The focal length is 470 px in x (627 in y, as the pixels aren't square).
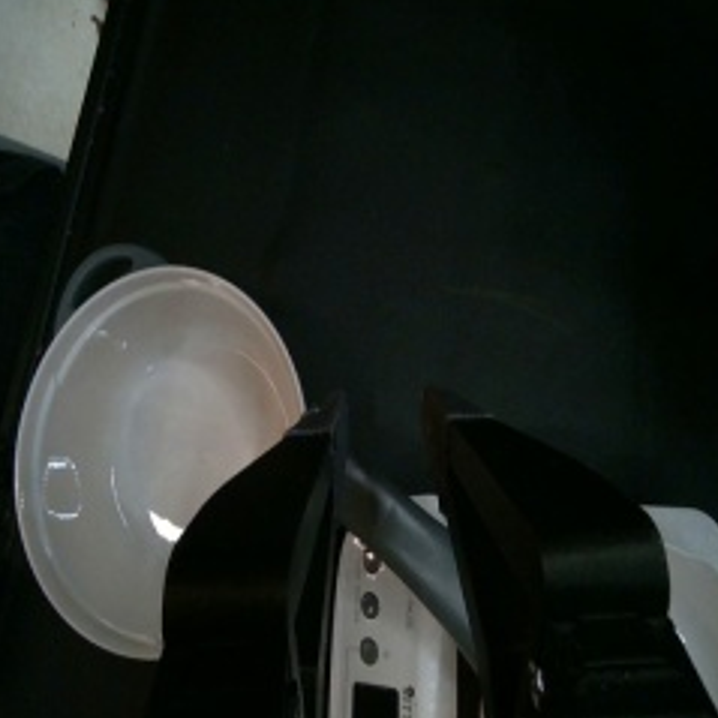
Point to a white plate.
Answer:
(151, 449)

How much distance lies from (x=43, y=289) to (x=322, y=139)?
17.6cm

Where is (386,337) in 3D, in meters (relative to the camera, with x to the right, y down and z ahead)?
(0.015, -0.009, 0.262)

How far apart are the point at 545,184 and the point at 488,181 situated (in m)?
0.035

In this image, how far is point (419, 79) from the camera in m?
0.290

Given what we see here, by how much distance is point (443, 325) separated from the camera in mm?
265

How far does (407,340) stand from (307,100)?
0.421 feet

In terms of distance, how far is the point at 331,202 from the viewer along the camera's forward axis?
0.899 ft

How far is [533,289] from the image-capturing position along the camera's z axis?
0.271m

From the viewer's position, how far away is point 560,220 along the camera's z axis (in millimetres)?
279

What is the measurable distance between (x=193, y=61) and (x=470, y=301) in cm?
20.2

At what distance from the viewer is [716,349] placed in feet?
0.892

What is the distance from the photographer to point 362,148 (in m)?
0.282

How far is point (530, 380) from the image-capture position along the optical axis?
0.861ft

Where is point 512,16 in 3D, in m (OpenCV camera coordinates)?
(0.099, -0.166, 0.300)
